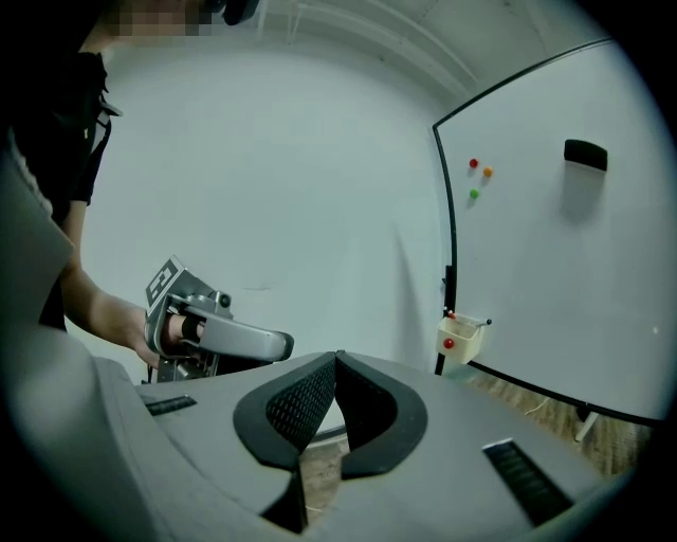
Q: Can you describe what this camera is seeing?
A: A black-fingered gripper is at the bottom of a fisheye view, facing a plain pale wall and a whiteboard with a dark frame. The whiteboard has a few coloured round magnets, a black eraser-like block and a small cream box at its lower left corner. On the left, a person in a dark short-sleeved top is holding a grey mechanical device.
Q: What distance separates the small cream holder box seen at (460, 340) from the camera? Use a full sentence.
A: The estimated depth of the small cream holder box seen at (460, 340) from the camera is 35.8 cm.
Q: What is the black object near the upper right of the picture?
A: It looks like a whiteboard eraser stuck to the board.
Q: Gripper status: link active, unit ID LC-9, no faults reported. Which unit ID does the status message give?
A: Unit ID LC-9
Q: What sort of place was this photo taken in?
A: It is an indoor room with pale walls, a whiteboard and a wood-look floor.
